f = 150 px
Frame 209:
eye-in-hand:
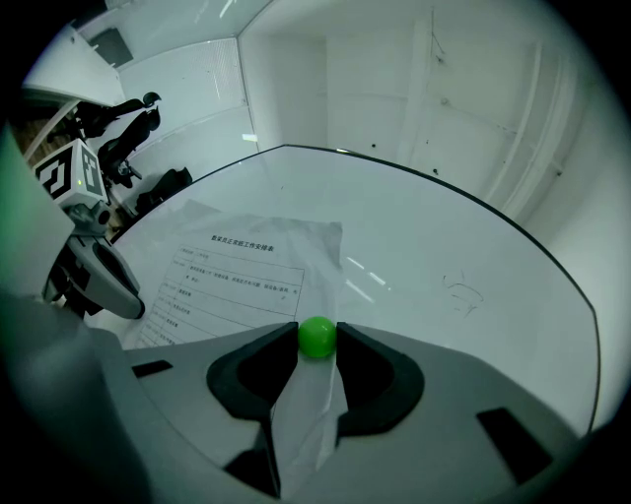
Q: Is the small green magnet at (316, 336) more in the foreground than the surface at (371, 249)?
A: Yes
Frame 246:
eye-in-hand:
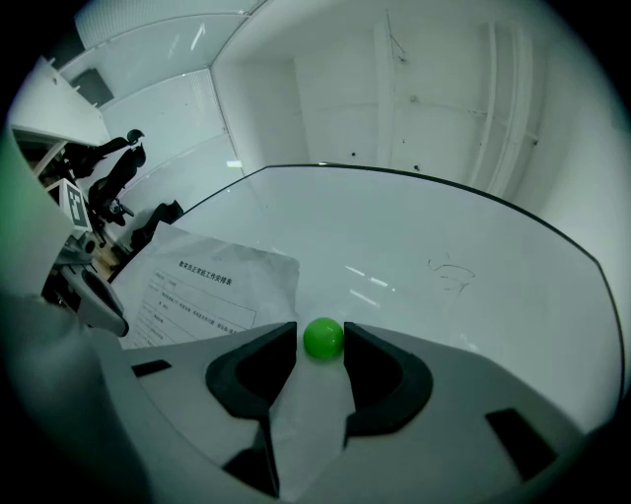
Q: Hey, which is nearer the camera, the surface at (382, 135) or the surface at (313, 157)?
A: That would be the surface at (382, 135).
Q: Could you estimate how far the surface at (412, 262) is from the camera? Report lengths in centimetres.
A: Its depth is about 13.8 cm.
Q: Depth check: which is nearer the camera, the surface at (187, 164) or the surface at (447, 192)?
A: It's the surface at (447, 192).
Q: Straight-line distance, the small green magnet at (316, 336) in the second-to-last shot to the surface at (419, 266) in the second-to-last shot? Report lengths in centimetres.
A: Just about 11.4 cm.
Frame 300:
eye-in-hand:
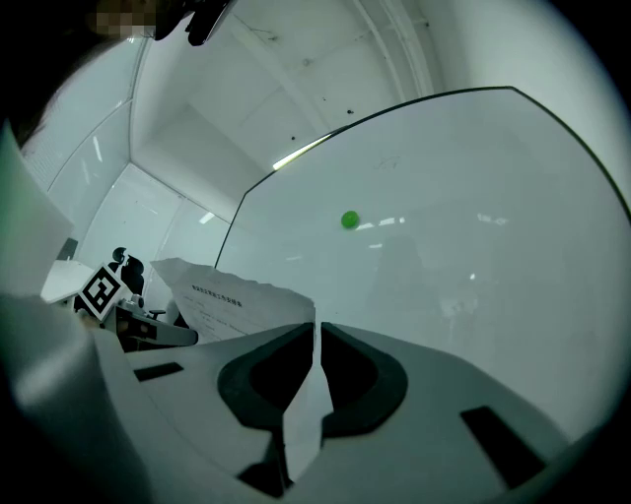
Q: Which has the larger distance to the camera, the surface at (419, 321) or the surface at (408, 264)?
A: The surface at (408, 264), it's more distant.
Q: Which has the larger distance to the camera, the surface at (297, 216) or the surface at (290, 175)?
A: The surface at (290, 175) sits farther back.
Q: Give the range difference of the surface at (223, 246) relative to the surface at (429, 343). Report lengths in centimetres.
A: Something like 54.6 cm.
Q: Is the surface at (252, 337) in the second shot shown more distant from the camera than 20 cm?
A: No
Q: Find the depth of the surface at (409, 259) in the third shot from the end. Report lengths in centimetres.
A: Its depth is about 13.5 cm.
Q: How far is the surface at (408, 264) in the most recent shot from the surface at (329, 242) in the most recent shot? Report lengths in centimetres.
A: Best guess: 13.0 cm.
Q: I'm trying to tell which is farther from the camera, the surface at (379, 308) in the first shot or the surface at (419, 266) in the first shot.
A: It would be the surface at (419, 266) in the first shot.
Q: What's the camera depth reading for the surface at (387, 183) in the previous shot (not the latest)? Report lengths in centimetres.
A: 28.0 cm or so.
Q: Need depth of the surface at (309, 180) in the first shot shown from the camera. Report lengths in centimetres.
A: Roughly 27.6 cm.
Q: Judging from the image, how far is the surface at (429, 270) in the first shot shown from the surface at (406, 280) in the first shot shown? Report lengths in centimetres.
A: I get 3.0 cm.
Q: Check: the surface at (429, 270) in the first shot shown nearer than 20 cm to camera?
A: Yes
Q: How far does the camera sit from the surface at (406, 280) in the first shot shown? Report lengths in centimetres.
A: Estimated at 12.1 cm.
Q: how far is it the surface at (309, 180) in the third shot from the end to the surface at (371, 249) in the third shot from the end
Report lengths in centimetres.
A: ~20.0 cm
